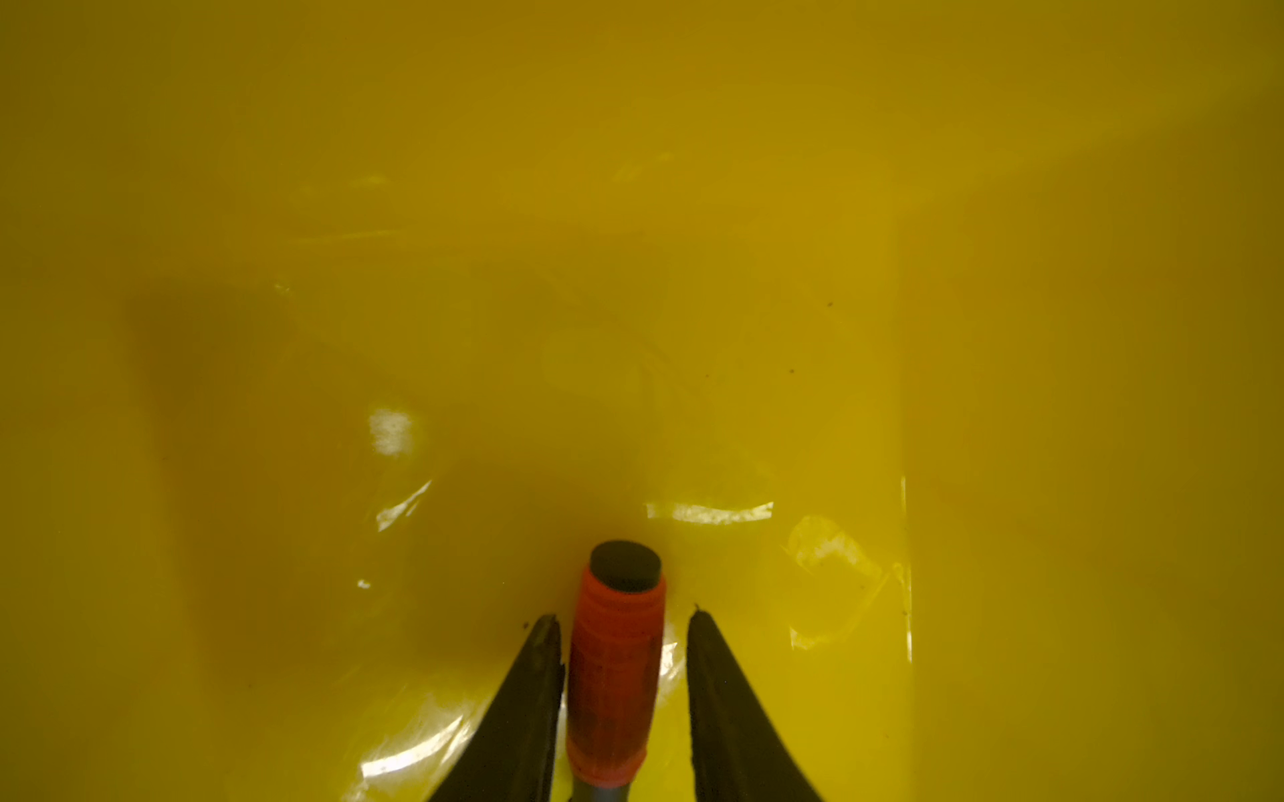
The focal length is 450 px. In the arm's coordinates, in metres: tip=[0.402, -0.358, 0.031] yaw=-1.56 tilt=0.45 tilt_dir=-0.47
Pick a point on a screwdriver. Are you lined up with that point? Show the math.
Screwdriver: pixel (615, 681)
Going straight down, the gripper lands at: (626, 649)
Gap right in the picture ≈ -0.004 m
Gap up in the picture ≈ -0.001 m
Picture right, in the arm's axes = (cos(yaw), sin(yaw)) = (cos(-1.56), sin(-1.56)) = (0.011, -1.000)
Picture up, in the arm's axes = (-sin(yaw), cos(yaw)) = (1.000, 0.011)
Move = gap right × picture right + gap up × picture up = -0.004 × (0.011, -1.000) + (-0.001) × (1.000, 0.011) = (-0.001, 0.004) m
Target = tip + move = (0.402, -0.358) + (-0.001, 0.004) = (0.401, -0.354) m
Length of the move = √((-0.001)² + 0.004²) = 0.004 m
Lined up (within 0.02 m)? 0.004 < 0.02, so yes
